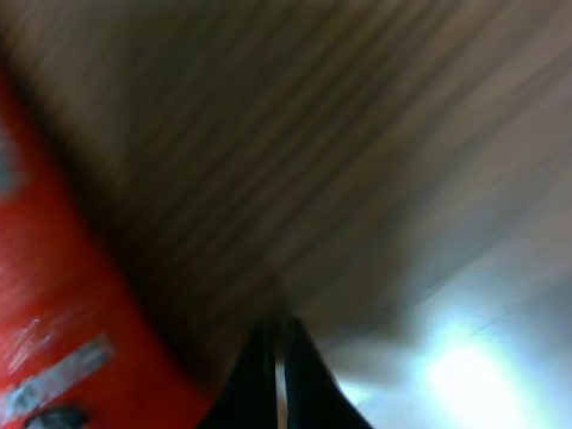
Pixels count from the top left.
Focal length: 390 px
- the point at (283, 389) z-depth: 10.0 cm.
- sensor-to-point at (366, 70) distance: 8.2 cm.
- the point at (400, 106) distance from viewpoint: 8.3 cm.
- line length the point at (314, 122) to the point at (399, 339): 5.5 cm.
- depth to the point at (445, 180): 8.6 cm.
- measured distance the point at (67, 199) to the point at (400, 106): 8.4 cm.
